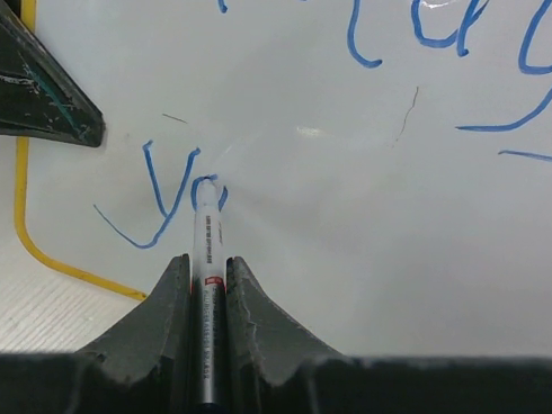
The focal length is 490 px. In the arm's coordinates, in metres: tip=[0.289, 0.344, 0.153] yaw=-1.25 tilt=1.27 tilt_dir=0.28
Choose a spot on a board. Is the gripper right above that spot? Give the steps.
Board: pixel (425, 96)
Where the gripper would land: (209, 265)
Error right in the picture ≈ 0.077 m
Error up in the picture ≈ 0.063 m
Picture right, in the arm's axes = (cos(yaw), sin(yaw)) = (cos(-1.25), sin(-1.25)) = (0.315, -0.949)
Picture up, in the arm's axes = (-sin(yaw), cos(yaw)) = (0.949, 0.315)
Move = error right × picture right + error up × picture up = 0.077 × (0.315, -0.949) + 0.063 × (0.949, 0.315) = (0.084, -0.053) m
New position = tip + move = (0.289, 0.344) + (0.084, -0.053) = (0.373, 0.291) m
Length of the move = √(0.084² + (-0.053)²) = 0.099 m
Lined up (within 0.02 m)? 0.099 ≥ 0.02, so no
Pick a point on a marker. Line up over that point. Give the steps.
Marker: pixel (208, 384)
Where the gripper would land: (209, 265)
Error right in the picture ≈ -0.005 m
Error up in the picture ≈ -0.036 m
Picture right, in the arm's axes = (cos(yaw), sin(yaw)) = (cos(-1.25), sin(-1.25)) = (0.315, -0.949)
Picture up, in the arm's axes = (-sin(yaw), cos(yaw)) = (0.949, 0.315)
Move = error right × picture right + error up × picture up = -0.005 × (0.315, -0.949) + (-0.036) × (0.949, 0.315) = (-0.036, -0.007) m
New position = tip + move = (0.289, 0.344) + (-0.036, -0.007) = (0.253, 0.337) m
Length of the move = √((-0.036)² + (-0.007)²) = 0.037 m
Lined up already (within 0.02 m)? 0.037 ≥ 0.02, so no
